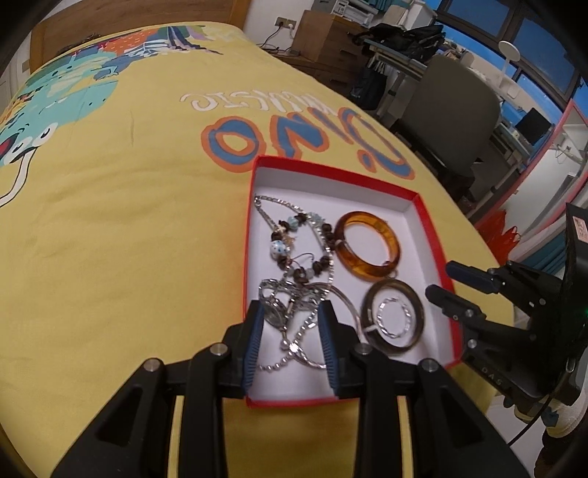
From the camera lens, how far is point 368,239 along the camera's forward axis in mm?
231

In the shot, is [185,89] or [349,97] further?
[349,97]

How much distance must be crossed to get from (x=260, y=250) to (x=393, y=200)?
179 mm

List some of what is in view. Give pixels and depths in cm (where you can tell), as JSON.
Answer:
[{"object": "dark metal bangle", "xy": [392, 318]}, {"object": "yellow dinosaur bed cover", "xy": [110, 220], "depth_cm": 15.3}, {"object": "beaded necklace", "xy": [294, 242]}, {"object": "amber bangle", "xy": [367, 244]}, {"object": "silver watch", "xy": [276, 313], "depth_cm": 16.5}, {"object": "grey office chair", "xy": [452, 110], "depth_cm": 60.5}]

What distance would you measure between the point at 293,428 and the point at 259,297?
10.4 cm

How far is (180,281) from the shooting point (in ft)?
0.50

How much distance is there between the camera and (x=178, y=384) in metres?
0.06

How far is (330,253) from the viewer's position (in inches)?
8.15

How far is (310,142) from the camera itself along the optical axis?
0.945 feet

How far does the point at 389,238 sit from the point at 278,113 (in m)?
0.26

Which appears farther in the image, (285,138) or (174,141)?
(285,138)

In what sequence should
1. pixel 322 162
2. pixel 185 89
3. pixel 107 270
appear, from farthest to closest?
pixel 185 89
pixel 322 162
pixel 107 270

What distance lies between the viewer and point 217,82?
0.36 m

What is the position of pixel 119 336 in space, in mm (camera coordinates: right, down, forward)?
(-123, 63, 117)

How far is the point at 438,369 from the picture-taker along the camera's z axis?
2.30 inches

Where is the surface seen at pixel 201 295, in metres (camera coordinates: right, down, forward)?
(-0.065, 0.034, 0.153)

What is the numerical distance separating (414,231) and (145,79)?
620mm

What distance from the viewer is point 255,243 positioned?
0.19 m
